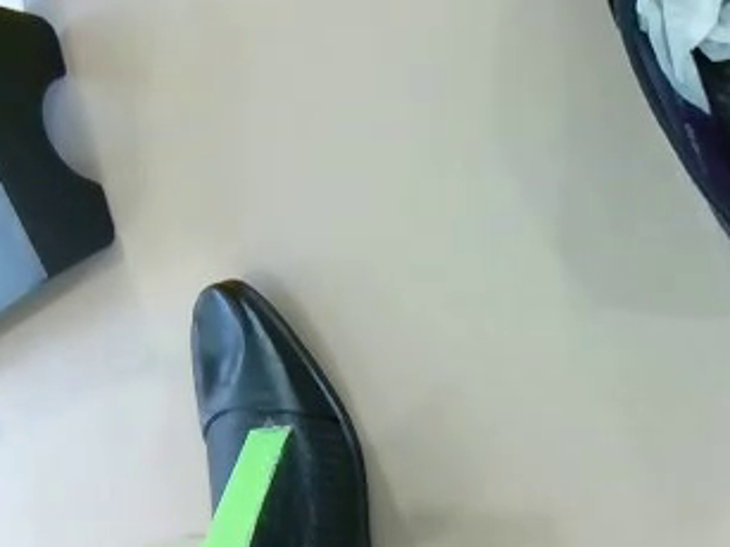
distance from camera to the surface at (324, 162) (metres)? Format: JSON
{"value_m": 0.429}

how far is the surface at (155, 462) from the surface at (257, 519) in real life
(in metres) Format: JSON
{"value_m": 0.455}

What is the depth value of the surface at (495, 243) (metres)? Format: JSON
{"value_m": 0.377}

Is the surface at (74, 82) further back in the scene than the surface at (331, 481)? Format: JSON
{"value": true}

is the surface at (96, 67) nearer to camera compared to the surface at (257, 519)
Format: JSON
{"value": false}

